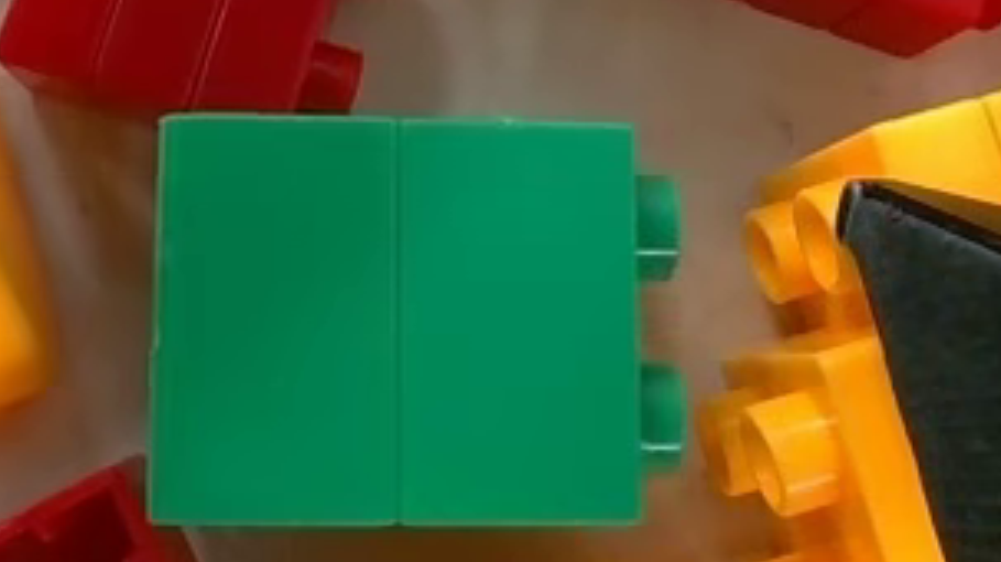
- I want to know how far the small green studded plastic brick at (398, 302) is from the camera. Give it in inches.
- Depth: 4.0 in.
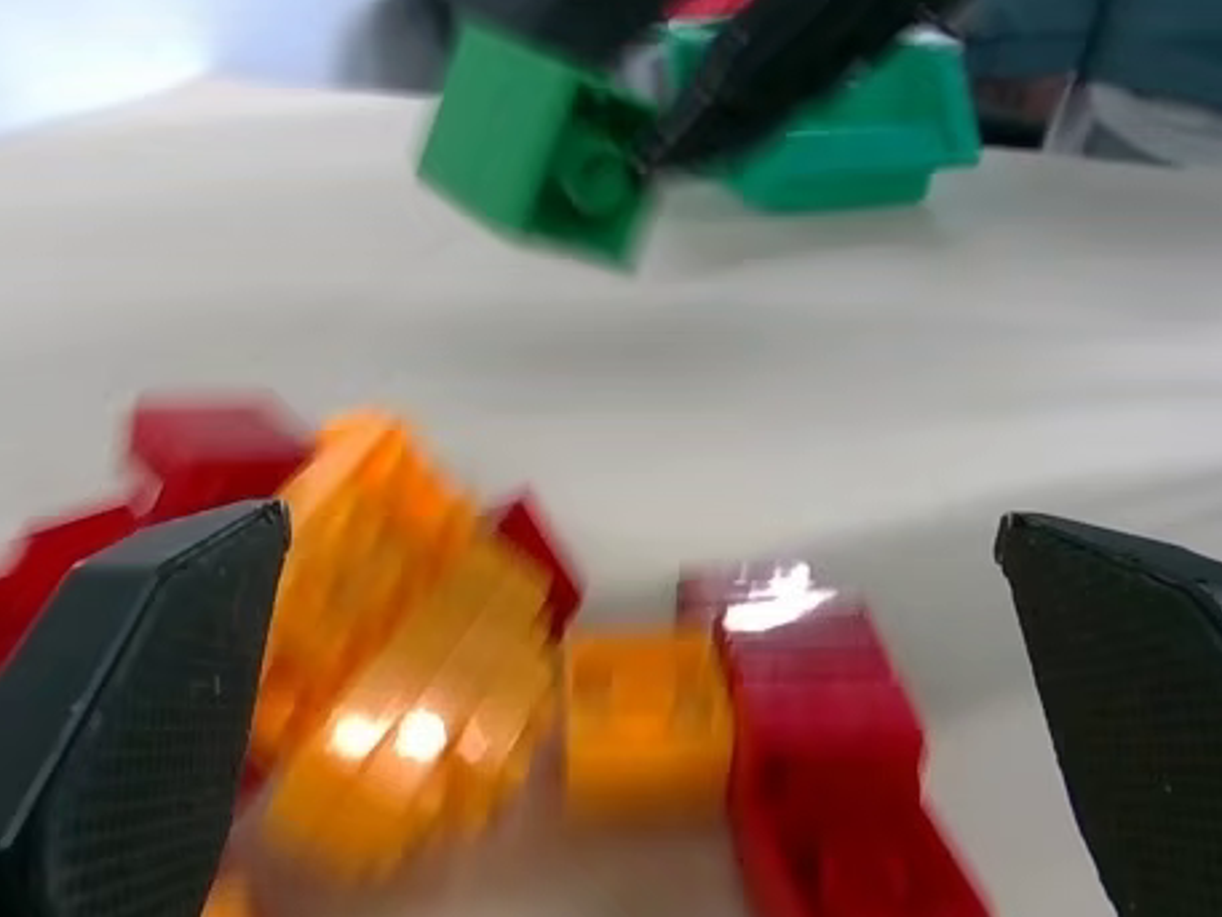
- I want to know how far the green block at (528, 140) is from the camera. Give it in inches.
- Depth: 8.0 in.
